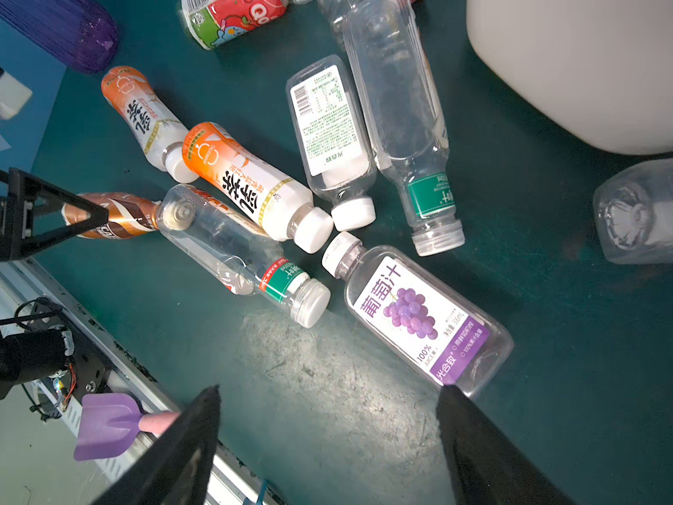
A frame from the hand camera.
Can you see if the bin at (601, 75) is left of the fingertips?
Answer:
no
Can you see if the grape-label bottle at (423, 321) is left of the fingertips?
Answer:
no
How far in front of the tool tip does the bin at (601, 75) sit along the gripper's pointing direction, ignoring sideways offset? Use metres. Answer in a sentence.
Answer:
Projected onto the approach axis, the distance from the fingertips to the bin at (601, 75) comes to 0.135 metres.
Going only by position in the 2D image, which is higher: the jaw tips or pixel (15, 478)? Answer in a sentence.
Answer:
The jaw tips are higher in the 2D image.
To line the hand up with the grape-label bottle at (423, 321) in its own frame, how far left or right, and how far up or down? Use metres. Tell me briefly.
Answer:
You'd move 0.080 metres right and 0.070 metres down.
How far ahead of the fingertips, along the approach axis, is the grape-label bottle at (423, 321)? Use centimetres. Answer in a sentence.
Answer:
Projected onto the approach axis, the distance from the fingertips to the grape-label bottle at (423, 321) comes to 11.3 centimetres.
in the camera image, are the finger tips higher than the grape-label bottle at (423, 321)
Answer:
No.
